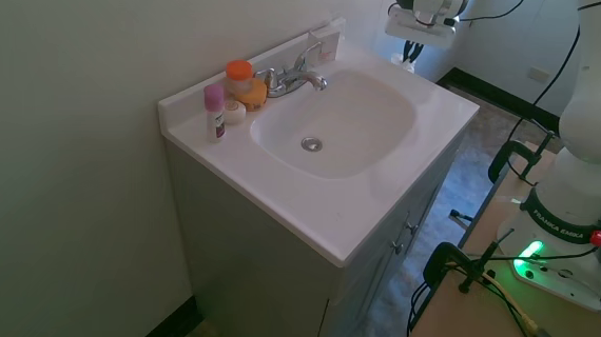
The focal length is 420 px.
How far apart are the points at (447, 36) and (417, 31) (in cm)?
8.7
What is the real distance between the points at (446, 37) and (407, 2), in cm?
24.0
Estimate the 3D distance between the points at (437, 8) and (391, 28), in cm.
19.4
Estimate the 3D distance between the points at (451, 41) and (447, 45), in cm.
1.8
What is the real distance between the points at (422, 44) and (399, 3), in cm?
22.9
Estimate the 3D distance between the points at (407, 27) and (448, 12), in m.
0.174
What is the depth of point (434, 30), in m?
1.165
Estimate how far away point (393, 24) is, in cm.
116.9
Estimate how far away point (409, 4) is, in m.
0.991
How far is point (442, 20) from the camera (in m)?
1.124
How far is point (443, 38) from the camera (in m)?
1.176
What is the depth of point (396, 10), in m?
1.153
